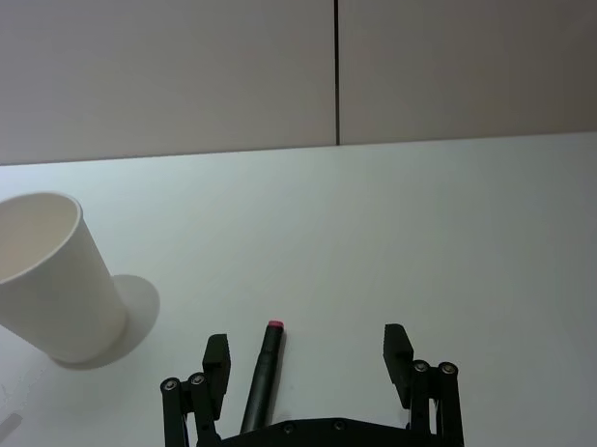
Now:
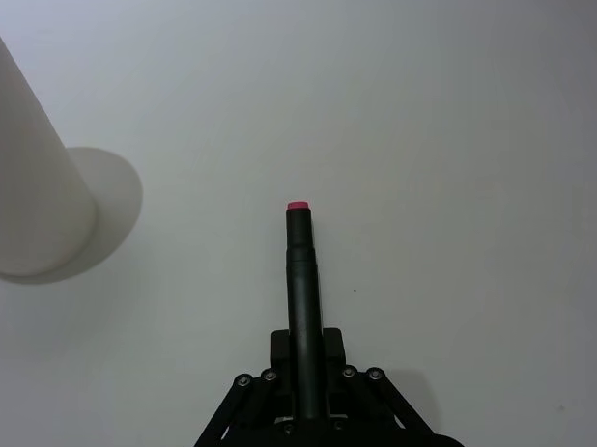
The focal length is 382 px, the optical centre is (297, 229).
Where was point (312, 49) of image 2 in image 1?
[302, 234]
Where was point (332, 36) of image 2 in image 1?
[318, 224]
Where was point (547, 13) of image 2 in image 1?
[480, 213]
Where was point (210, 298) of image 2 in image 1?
hidden
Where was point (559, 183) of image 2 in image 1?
[470, 345]
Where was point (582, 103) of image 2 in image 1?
[497, 282]
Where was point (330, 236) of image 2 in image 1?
[288, 370]
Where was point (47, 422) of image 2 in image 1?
out of view
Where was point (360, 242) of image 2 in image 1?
[309, 378]
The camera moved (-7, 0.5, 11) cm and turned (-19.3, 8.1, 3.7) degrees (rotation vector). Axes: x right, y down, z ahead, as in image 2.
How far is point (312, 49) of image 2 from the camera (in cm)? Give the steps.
Same point in image 1: (302, 234)
Lens distortion: small
With the camera's turn undone = (302, 234) rotated by (19.3, -8.1, -3.7) degrees = (242, 102)
Parallax in x = 242 - 312 = -70 px
Pixels from centre = 242 - 297 = -55 px
Depth = (focal length * move right - pixels from centre * move ahead) / parallax = (382 * (-7) - (-55) * 11) / (-70) = (-2674 - (-605)) / (-70) = -2069 / (-70) = 29.6 cm
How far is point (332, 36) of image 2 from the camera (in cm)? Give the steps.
Same point in image 1: (318, 224)
Lens distortion: small
With the camera's turn undone = (318, 224) rotated by (19.3, -8.1, -3.7) degrees = (258, 90)
Parallax in x = 258 - 332 = -74 px
Pixels from centre = 258 - 297 = -39 px
Depth = (focal length * move right - pixels from centre * move ahead) / parallax = (382 * (-7) - (-39) * 11) / (-74) = (-2674 - (-429)) / (-74) = -2245 / (-74) = 30.3 cm
